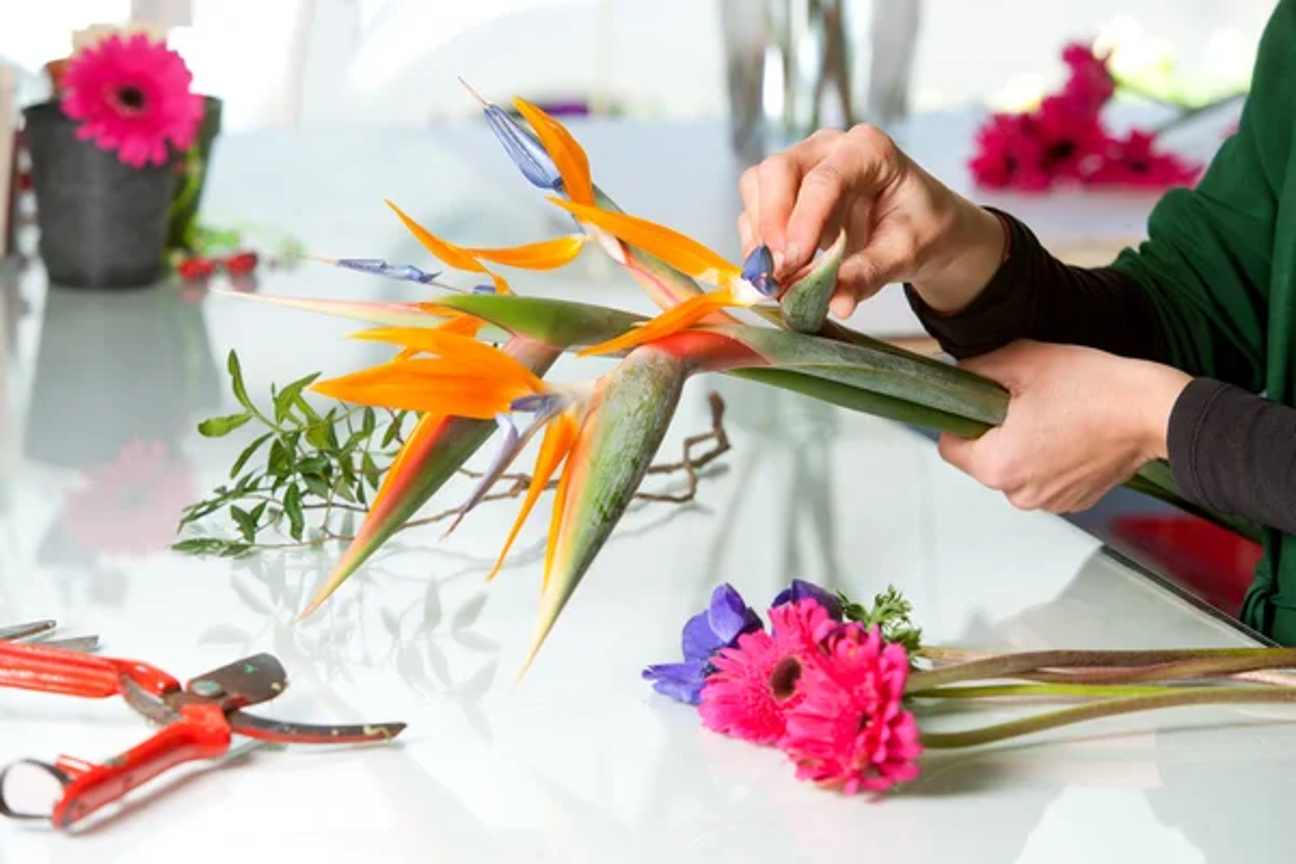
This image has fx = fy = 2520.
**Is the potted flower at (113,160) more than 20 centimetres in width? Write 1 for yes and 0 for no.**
0

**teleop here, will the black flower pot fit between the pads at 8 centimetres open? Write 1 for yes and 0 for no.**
0

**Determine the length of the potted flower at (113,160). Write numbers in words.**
eighteen centimetres

